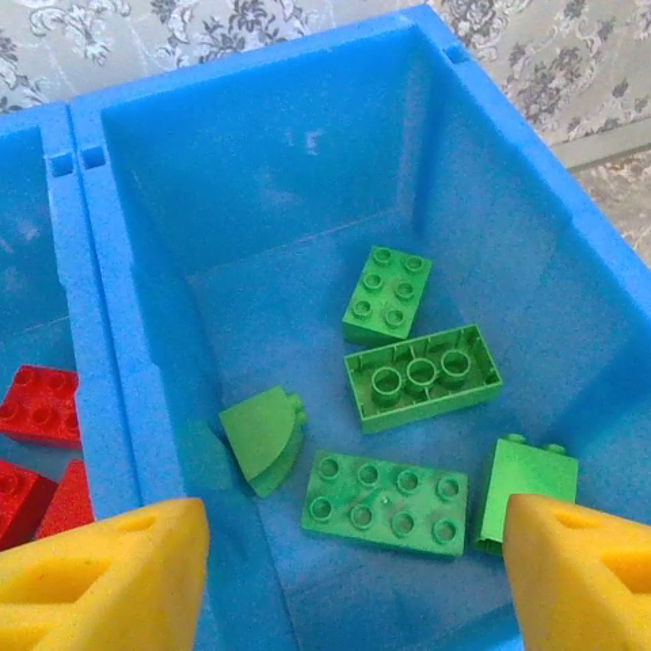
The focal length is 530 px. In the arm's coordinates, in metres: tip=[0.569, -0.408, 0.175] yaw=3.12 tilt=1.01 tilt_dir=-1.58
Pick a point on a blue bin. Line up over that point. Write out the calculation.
Blue bin: pixel (554, 231)
Where the gripper would land: (357, 602)
Offset right in the image ≈ 0.066 m
Offset up in the image ≈ 0.100 m
Image right, in the arm's axes = (cos(yaw), sin(yaw)) = (cos(3.12), sin(3.12)) = (-1.000, 0.022)
Image up, in the arm's axes = (-sin(yaw), cos(yaw)) = (-0.022, -1.000)
Move = offset right × image right + offset up × image up = 0.066 × (-1.000, 0.022) + 0.100 × (-0.022, -1.000) = (-0.068, -0.099) m
New position = tip + move = (0.569, -0.408) + (-0.068, -0.099) = (0.501, -0.507) m
Length of the move = √((-0.068)² + (-0.099)²) = 0.120 m
Lined up already (within 0.02 m)? 0.120 ≥ 0.02, so no
